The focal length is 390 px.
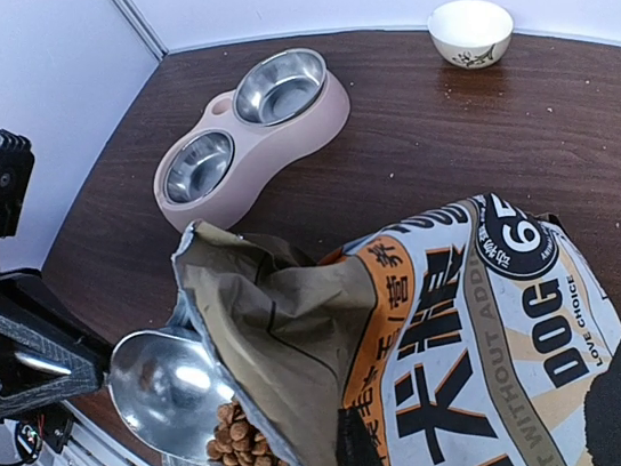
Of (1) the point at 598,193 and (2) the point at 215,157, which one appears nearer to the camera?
(1) the point at 598,193

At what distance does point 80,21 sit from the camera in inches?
24.63

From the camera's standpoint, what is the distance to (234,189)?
18.44 inches

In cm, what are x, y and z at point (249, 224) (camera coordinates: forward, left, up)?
(47.9, 7.6, 1.0)

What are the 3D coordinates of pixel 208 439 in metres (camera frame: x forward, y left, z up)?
(0.147, 0.045, -0.089)

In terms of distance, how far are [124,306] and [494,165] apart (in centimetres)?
50.9

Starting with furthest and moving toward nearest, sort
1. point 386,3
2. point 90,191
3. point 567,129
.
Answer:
point 90,191 > point 386,3 > point 567,129

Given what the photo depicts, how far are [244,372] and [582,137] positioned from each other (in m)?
0.467

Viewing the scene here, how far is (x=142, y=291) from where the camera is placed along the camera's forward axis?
1.620ft

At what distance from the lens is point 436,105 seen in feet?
1.525

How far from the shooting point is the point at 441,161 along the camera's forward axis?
16.77 inches

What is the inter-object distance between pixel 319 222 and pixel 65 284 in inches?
17.73

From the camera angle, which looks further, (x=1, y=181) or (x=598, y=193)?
(x=598, y=193)

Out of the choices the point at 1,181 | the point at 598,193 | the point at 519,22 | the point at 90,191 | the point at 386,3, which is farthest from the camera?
the point at 90,191

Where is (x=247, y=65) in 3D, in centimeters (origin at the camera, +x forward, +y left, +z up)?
(65.0, 11.7, 30.0)

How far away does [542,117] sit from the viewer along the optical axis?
0.404m

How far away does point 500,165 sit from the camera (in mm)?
398

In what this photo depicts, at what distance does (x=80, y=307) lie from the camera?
52.5 cm

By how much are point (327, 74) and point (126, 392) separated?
1.429 ft

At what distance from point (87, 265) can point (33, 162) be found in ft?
1.509

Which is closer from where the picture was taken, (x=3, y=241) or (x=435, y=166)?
(x=435, y=166)

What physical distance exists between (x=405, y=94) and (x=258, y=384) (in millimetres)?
485

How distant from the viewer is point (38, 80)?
0.579 meters
